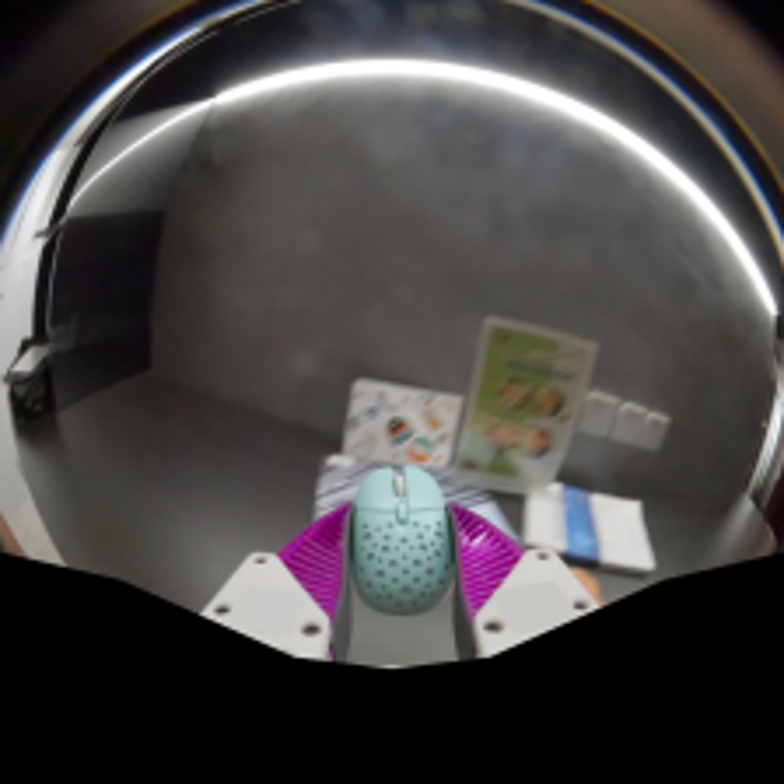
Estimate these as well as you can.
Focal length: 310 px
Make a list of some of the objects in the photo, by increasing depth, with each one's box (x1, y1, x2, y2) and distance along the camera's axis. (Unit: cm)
1. white and blue packet: [522, 483, 658, 574], 42.7 cm
2. green framed poster: [455, 318, 598, 494], 49.6 cm
3. white wall socket: [612, 402, 648, 448], 54.9 cm
4. white wall socket: [581, 392, 620, 438], 55.2 cm

